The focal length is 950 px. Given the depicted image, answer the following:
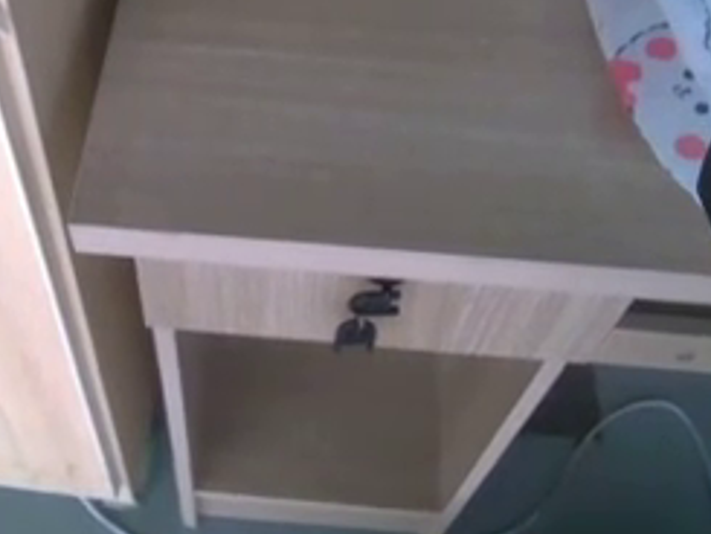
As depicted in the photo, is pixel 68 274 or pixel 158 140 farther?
pixel 68 274

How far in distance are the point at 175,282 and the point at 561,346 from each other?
24.8 cm

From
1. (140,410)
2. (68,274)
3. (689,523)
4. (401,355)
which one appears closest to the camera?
(68,274)

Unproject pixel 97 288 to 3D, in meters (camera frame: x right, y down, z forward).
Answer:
(-0.195, 0.017, 0.707)

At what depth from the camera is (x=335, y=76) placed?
1.833 ft

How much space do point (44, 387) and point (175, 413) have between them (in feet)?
0.364

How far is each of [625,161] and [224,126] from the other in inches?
8.77

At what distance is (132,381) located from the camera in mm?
919

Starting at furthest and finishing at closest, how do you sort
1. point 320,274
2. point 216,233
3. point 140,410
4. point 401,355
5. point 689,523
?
1. point 689,523
2. point 401,355
3. point 140,410
4. point 320,274
5. point 216,233

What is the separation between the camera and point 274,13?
0.580 meters

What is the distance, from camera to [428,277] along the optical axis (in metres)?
0.519

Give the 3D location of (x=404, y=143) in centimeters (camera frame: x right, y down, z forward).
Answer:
(2.6, -6.9, 53.9)

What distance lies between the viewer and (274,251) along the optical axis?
1.642 ft

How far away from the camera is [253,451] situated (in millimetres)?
1054

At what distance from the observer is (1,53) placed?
17.72 inches

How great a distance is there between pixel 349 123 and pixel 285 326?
0.437ft

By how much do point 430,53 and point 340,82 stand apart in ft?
0.199

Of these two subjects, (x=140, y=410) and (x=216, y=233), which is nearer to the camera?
(x=216, y=233)

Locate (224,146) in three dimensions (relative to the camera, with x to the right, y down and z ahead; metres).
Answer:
(-0.073, -0.066, 0.524)

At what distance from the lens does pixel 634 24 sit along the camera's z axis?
55.9cm

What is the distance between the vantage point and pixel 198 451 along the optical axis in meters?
1.009

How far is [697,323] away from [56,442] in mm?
589
